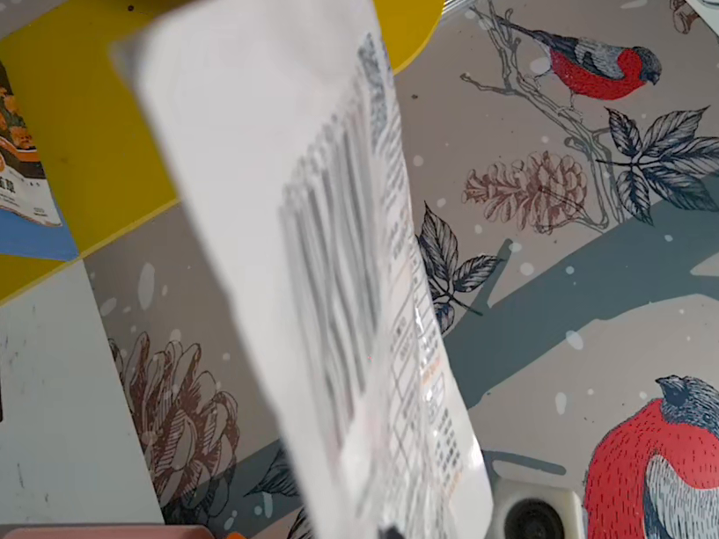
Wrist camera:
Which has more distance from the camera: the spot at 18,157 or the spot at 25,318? the spot at 25,318
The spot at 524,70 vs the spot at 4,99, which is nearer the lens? the spot at 4,99
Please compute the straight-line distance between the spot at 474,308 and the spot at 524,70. around 34.2 centimetres
